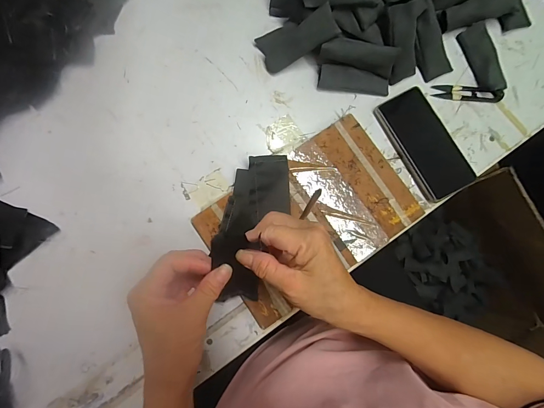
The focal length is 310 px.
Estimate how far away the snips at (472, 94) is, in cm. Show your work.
Edge pixels: (432, 89), (504, 93)
Actual span across the line of sight ~ 10.5 cm
Span in the image = sqrt((504 - 432)**2 + (93 - 89)**2) = 72 px
Distance = focal length * actual span / span in the image = 310 * 10.5 / 72 = 45.2 cm
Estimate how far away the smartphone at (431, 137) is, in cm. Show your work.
Edge pixels: (394, 97), (454, 192)
Actual span across the line of sight ~ 15.8 cm
Span in the image = sqrt((454 - 394)**2 + (192 - 97)**2) = 112 px
Distance = focal length * actual span / span in the image = 310 * 15.8 / 112 = 43.7 cm
